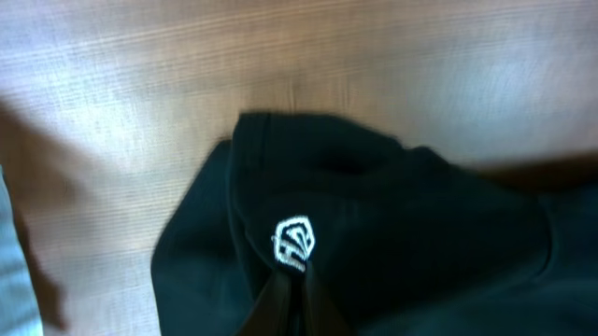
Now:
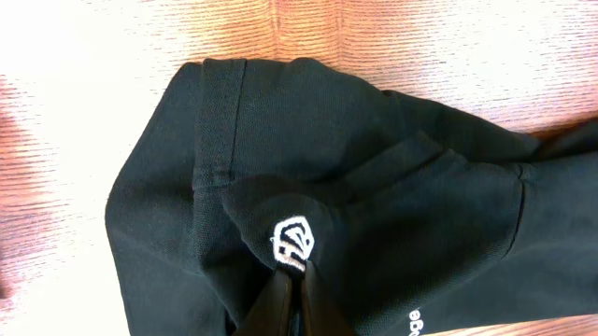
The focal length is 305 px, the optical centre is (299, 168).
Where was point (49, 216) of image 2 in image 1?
[106, 265]
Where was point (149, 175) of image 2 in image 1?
[189, 231]
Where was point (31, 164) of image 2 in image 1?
[95, 223]
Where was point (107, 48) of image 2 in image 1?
[160, 132]
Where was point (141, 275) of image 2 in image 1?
[177, 317]
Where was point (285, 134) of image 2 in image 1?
[301, 198]
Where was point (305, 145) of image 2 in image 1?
[318, 206]
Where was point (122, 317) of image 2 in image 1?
out of view
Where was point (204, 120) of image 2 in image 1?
[234, 188]
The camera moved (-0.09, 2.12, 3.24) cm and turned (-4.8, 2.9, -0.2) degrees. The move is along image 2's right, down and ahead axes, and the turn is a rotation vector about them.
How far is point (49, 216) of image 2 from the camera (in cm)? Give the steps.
Match in image 1: (106, 265)
Lens distortion: small
With the camera's turn undone = (106, 265) rotated by (4.8, -2.9, 0.2) degrees = (88, 240)
Shift in x = 88 − 49 = 39 px
Pixels from centre = 88 − 299 = -211 px
Depth = (focal length × move right − pixels from centre × move ahead) ÷ shift = (305 × (-0.09) − (-211) × 3.24) ÷ 39 = (-27.45 − (-683.64)) ÷ 39 = 656.19 ÷ 39 = 16.8 cm
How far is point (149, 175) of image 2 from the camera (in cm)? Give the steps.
Match in image 1: (189, 231)
Lens distortion: small
With the camera's turn undone = (189, 231) rotated by (4.8, -2.9, 0.2) degrees = (173, 205)
Shift in y = 205 − 175 = 30 px
Pixels from centre = 205 − 168 = 37 px
Depth = (focal length × move down − pixels from centre × move ahead) ÷ shift = (305 × 2.12 − 37 × 3.24) ÷ 30 = (646.6 − 119.88) ÷ 30 = 526.72 ÷ 30 = 17.6 cm
